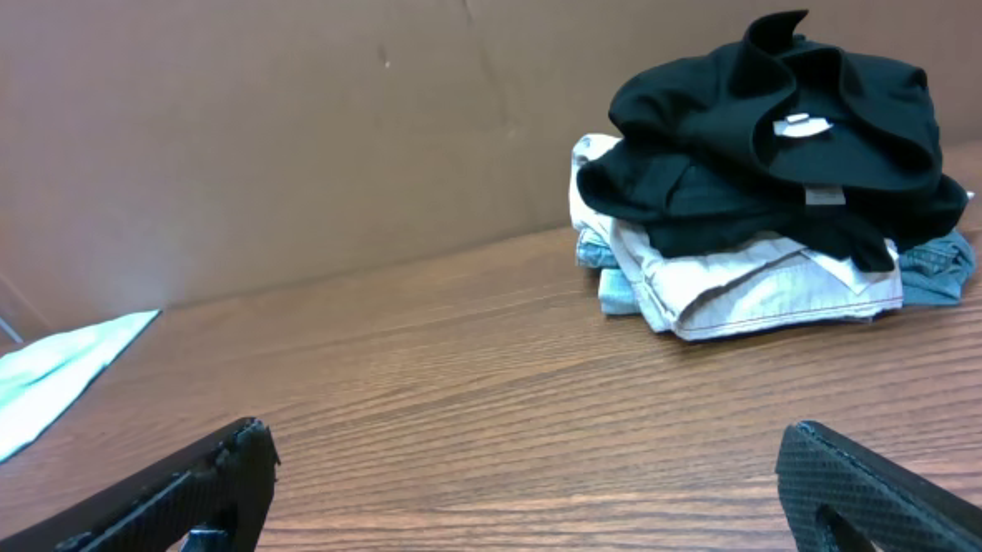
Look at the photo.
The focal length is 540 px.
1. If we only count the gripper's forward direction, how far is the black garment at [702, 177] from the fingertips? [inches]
11.1
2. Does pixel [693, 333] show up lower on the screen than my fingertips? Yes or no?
No.
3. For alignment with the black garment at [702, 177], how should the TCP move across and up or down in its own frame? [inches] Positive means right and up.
(4.6, -1.4)
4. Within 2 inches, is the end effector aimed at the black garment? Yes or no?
No.
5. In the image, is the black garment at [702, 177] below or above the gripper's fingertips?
Above.
